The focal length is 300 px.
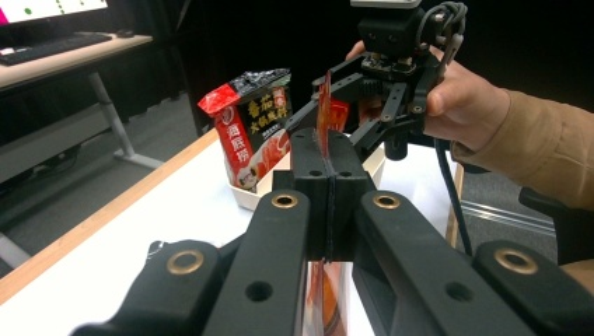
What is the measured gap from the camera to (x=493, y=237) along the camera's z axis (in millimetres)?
1244

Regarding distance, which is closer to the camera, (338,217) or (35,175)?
(338,217)

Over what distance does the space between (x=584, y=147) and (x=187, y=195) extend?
21.82 inches

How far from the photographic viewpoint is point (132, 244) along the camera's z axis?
468 millimetres

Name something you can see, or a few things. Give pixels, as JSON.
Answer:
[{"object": "white tray", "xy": [255, 196]}, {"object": "pouch", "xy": [322, 114]}]

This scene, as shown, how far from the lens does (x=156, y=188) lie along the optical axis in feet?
1.914

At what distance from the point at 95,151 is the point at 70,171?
228mm

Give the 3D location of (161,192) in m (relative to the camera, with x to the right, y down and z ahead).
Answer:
(-0.252, 0.047, 0.571)

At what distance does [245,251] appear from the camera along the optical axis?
60 mm

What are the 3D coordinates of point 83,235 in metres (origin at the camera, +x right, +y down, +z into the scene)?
(-0.359, 0.116, 0.508)

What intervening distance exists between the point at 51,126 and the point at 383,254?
198.4 cm

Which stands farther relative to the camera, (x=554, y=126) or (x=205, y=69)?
(x=205, y=69)

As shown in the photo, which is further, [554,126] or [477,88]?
[554,126]

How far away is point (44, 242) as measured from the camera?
140.5 centimetres

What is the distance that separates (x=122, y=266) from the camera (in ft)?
1.424

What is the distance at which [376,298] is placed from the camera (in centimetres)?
7.2

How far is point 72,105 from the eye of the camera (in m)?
1.902

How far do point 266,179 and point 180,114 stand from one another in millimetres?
2229
